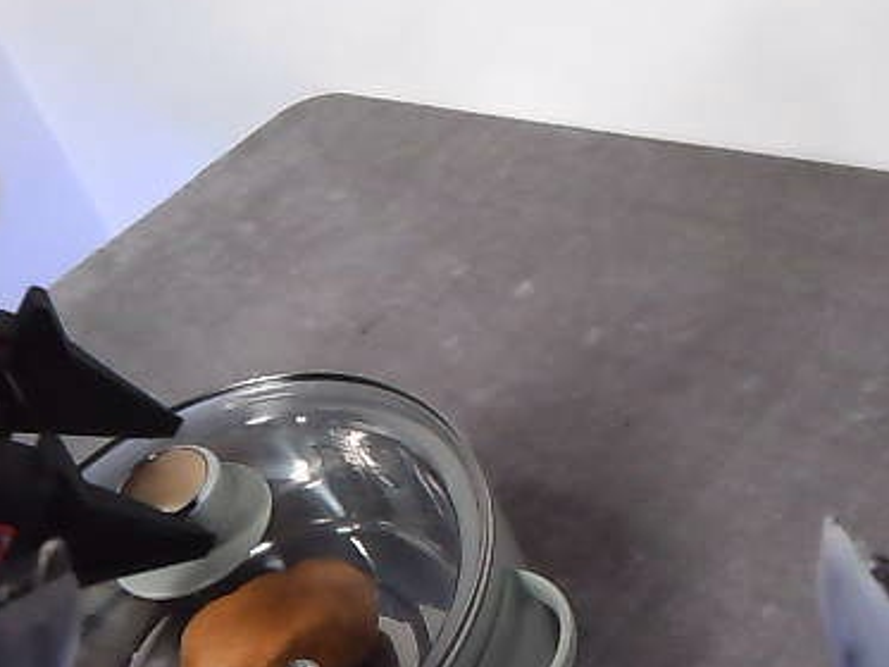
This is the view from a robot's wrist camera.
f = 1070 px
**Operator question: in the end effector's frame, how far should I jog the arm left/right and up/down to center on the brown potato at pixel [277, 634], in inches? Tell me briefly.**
Go 3.1 inches to the left and 8.2 inches down.

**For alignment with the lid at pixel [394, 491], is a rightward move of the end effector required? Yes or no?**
No.

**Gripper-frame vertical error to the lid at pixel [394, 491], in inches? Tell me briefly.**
You'd move 7.0 inches down.

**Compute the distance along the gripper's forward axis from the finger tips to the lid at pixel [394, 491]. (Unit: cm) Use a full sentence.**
Projected onto the approach axis, the distance from the fingertips to the lid at pixel [394, 491] comes to 35.8 centimeters.

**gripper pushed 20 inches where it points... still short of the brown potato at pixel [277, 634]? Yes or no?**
No.

